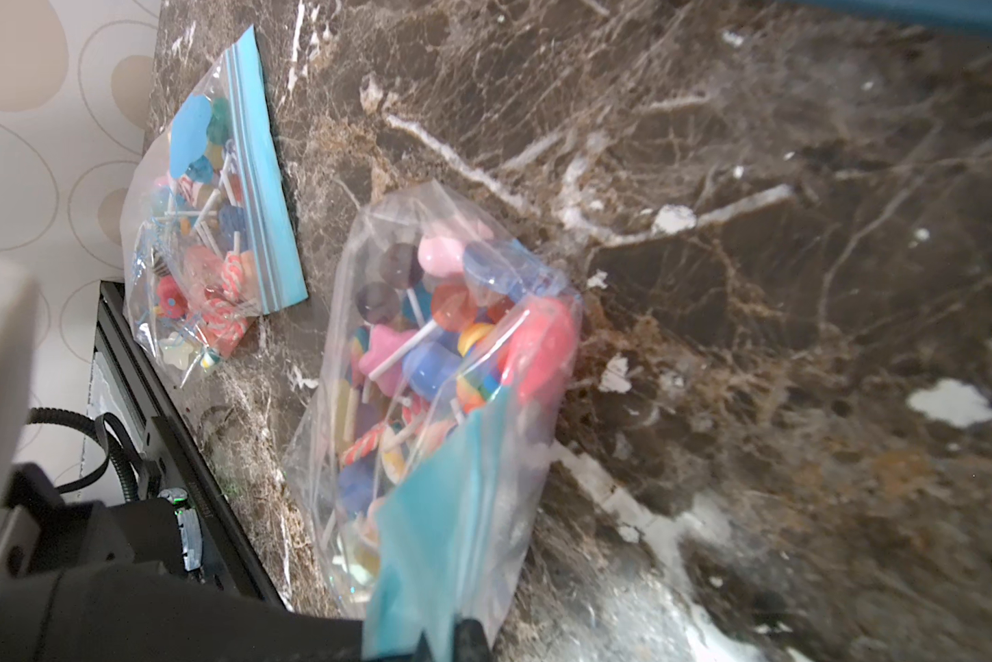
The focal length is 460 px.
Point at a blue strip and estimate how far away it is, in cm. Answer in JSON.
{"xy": [278, 243], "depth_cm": 23.0}
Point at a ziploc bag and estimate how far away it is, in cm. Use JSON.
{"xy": [214, 272], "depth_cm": 24.7}
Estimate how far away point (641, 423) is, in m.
0.122
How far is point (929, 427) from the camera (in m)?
0.087
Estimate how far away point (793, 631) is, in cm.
10.1
